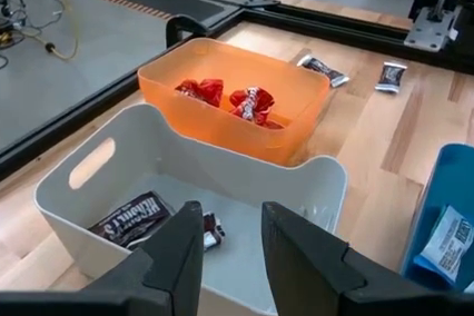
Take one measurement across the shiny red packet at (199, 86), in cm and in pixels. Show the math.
True size ≈ 5.2 cm
Edges: (183, 81), (222, 94)
Size in pixels = √((222 − 183)² + (94 − 81)²) = 41 px
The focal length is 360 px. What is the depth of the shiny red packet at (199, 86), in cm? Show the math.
Distance from the camera = focal length × true size / size in pixels = 360 × 5.2 / 41 = 45.7 cm
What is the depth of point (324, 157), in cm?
26.9
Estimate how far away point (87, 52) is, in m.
2.522
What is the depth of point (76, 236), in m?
0.230
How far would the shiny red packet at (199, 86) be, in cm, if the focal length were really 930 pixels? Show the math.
Distance from the camera = focal length × true size / size in pixels = 930 × 5.2 / 41 = 118.0 cm
